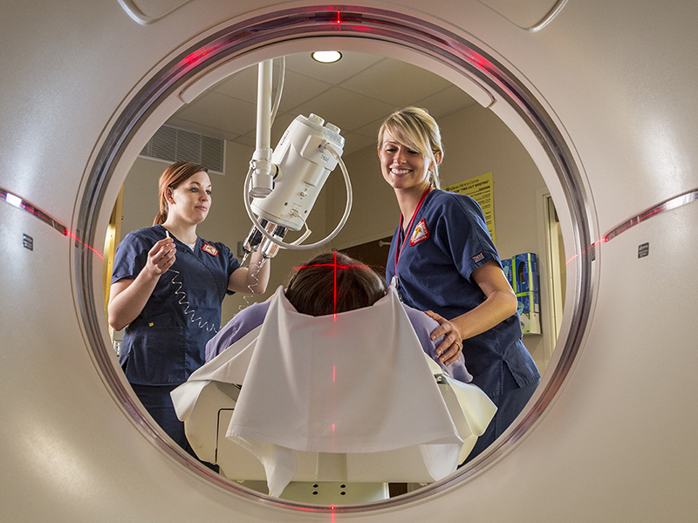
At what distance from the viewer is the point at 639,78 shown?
23.5 inches

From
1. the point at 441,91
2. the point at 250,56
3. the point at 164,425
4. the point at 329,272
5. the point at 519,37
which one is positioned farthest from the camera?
the point at 441,91

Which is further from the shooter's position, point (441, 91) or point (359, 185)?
point (359, 185)

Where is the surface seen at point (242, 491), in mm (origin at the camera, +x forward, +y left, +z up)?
(820, 151, -324)

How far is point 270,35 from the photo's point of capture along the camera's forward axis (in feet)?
2.81

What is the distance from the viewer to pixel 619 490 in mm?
575

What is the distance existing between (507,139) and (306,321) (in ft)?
7.67

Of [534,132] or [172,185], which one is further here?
[172,185]

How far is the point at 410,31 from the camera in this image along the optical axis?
2.81 ft

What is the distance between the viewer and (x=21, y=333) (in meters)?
0.57

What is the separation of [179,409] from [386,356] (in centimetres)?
40

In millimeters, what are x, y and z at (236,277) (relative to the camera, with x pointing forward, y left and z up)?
(1815, 350, -50)

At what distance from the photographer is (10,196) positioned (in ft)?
1.86

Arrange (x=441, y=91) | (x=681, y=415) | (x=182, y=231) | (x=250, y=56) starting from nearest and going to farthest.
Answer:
1. (x=681, y=415)
2. (x=250, y=56)
3. (x=182, y=231)
4. (x=441, y=91)

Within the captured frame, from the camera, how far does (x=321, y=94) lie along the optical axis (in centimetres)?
326

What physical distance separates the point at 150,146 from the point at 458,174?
1809 mm

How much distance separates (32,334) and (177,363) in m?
0.99

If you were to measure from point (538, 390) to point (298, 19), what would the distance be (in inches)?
26.1

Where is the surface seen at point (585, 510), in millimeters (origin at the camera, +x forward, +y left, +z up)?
(596, -240, -253)

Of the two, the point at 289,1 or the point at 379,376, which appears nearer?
the point at 289,1

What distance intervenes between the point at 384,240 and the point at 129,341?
7.69ft

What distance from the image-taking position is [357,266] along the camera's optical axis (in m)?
1.15

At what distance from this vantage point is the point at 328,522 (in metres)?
0.77
